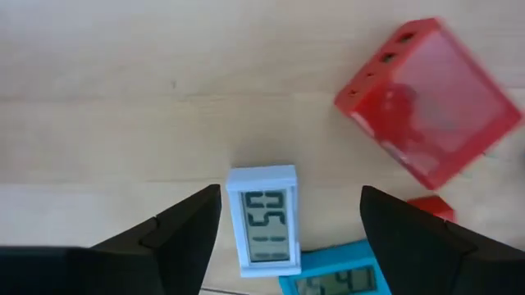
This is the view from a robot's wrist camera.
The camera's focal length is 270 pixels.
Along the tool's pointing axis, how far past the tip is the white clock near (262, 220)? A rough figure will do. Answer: About 2 cm along the axis.
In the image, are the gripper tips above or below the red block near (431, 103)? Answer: The gripper tips appear below the red block near (431, 103) in the image.
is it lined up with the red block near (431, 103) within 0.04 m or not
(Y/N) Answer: N
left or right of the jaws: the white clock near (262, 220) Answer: Left!
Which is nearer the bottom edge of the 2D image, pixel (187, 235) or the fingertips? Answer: Pixel (187, 235) is closer to the bottom edge than the fingertips.
